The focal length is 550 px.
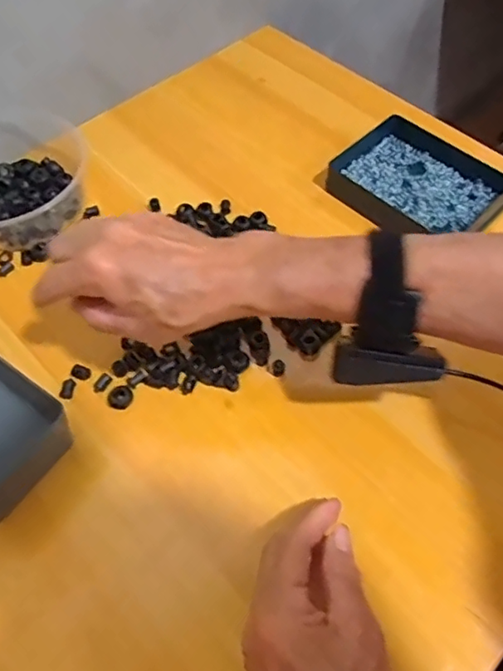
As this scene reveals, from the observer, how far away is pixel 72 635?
35.7 centimetres

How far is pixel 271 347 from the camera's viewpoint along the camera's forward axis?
46.1 cm

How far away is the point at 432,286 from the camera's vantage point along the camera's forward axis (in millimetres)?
300

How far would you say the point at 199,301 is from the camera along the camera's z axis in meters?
0.330

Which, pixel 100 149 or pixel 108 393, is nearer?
pixel 108 393

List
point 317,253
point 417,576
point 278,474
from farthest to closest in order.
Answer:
1. point 278,474
2. point 417,576
3. point 317,253

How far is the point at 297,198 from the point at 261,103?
0.494ft

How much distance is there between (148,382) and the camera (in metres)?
0.441

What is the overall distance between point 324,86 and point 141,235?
393 mm

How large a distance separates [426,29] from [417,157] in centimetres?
58.3

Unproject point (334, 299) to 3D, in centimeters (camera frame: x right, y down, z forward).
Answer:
(4.8, -2.1, 31.5)

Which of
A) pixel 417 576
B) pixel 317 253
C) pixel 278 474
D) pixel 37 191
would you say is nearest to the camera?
pixel 317 253

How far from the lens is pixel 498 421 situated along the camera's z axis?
40.7 centimetres

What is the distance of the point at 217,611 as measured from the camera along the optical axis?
1.174ft

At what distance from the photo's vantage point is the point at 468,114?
171.3cm

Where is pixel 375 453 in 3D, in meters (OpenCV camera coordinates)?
(0.089, 0.083, 0.396)

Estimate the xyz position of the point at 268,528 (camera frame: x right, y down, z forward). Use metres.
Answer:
(0.012, 0.127, 0.382)

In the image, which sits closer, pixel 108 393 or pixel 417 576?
pixel 417 576

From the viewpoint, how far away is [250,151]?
57.6cm

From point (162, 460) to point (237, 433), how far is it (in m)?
0.056

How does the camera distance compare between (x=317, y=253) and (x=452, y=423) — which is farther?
(x=452, y=423)

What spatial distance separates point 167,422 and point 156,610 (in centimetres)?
12.2

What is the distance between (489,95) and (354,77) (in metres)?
1.275
